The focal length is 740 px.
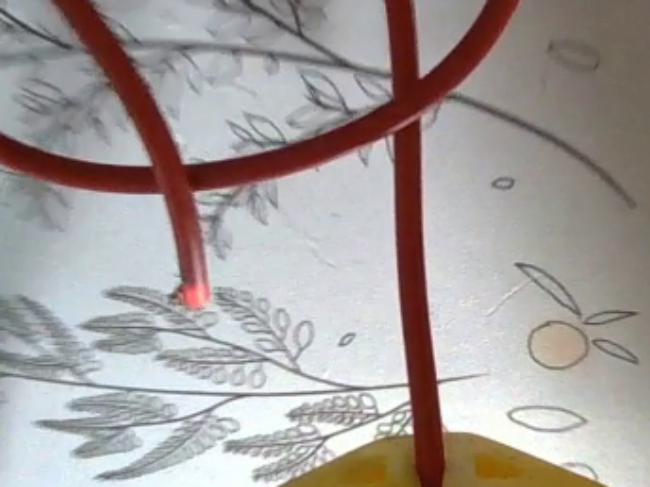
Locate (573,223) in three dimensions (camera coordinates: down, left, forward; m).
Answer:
(-0.003, -0.034, 0.099)

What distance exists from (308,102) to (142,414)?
0.060m

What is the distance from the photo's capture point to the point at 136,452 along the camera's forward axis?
0.131 meters

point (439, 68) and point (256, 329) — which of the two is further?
point (256, 329)

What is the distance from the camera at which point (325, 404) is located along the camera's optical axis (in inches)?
4.67

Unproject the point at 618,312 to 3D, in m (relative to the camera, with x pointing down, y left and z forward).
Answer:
(0.010, -0.042, 0.101)

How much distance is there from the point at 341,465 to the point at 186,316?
0.150 feet

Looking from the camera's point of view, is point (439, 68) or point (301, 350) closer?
point (439, 68)

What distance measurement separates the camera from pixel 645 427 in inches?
4.17

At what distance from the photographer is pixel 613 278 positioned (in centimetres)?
10.0

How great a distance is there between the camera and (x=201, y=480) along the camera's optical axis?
13.0 centimetres

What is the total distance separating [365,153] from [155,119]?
1.19 inches

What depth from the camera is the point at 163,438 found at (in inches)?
5.07

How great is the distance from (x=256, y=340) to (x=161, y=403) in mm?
21

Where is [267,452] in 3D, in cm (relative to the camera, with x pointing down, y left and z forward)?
(3.4, 0.9, 12.4)

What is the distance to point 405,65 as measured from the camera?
0.302 feet

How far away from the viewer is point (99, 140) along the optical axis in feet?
0.375

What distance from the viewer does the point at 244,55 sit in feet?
0.341

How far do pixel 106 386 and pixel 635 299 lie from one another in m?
0.085

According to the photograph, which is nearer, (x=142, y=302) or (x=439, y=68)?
(x=439, y=68)

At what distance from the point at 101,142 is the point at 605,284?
0.077 metres
